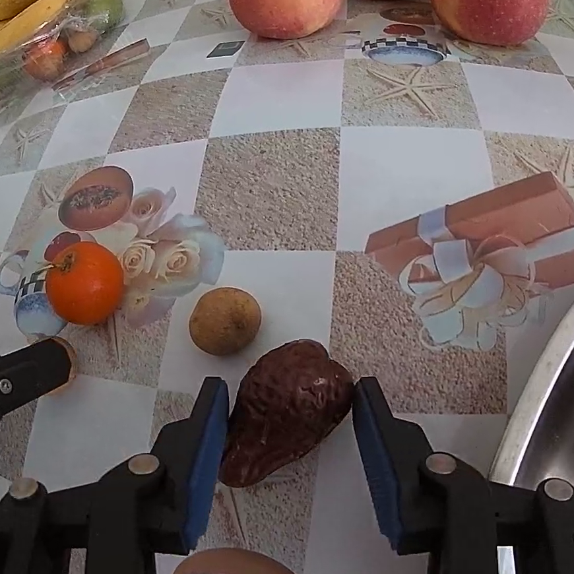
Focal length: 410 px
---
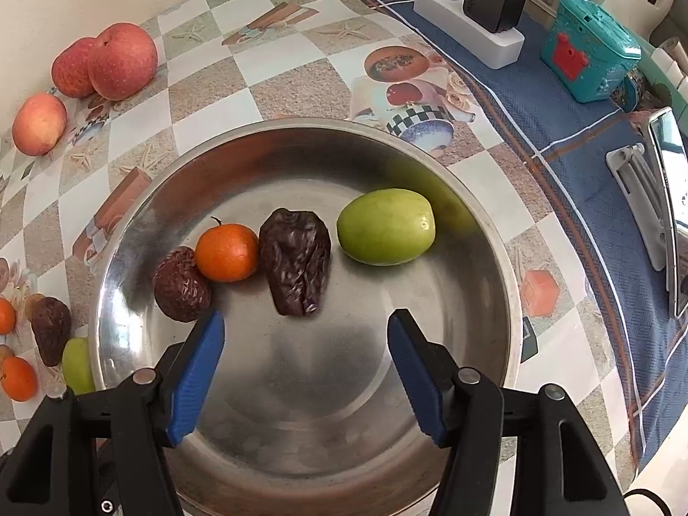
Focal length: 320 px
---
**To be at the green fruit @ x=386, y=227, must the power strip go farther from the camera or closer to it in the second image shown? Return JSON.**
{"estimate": "closer"}

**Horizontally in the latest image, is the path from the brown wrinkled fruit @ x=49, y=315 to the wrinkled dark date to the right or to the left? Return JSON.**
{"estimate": "right"}

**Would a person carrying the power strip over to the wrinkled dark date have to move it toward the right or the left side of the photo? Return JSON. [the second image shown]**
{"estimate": "left"}

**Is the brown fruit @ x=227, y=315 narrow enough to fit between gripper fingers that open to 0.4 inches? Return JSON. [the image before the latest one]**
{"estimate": false}

